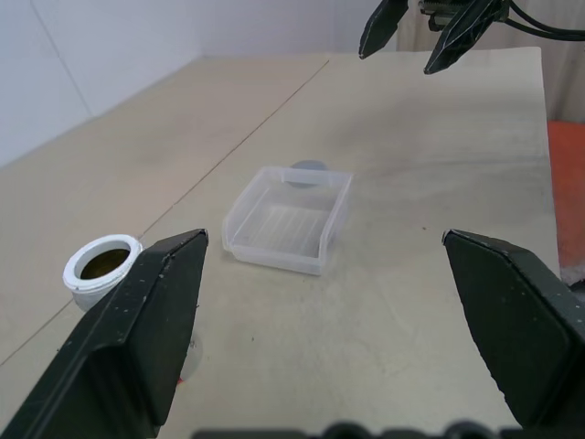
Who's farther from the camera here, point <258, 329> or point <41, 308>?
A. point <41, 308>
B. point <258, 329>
A
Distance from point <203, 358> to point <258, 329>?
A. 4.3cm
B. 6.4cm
A
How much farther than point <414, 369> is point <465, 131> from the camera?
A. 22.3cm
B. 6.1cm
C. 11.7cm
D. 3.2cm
A
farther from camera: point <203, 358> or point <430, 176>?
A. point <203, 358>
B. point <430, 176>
B
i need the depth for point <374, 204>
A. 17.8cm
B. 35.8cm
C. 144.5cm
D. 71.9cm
B
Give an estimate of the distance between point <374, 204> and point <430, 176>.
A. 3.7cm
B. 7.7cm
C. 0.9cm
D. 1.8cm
B
